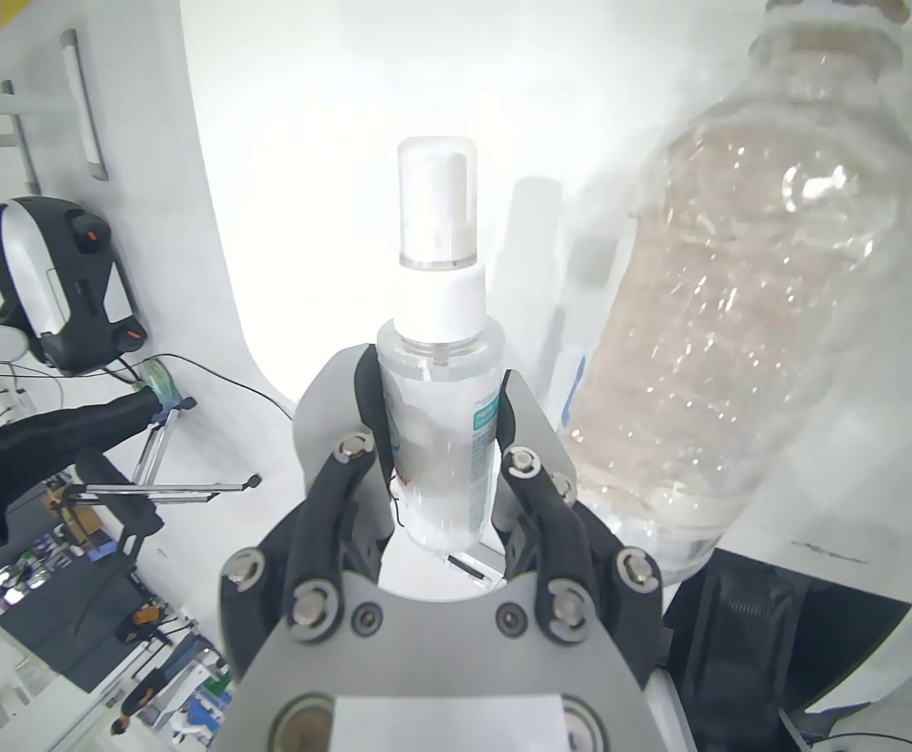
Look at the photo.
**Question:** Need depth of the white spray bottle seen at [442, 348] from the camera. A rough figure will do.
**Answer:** 4 inches.

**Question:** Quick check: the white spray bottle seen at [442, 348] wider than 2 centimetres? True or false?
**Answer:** true

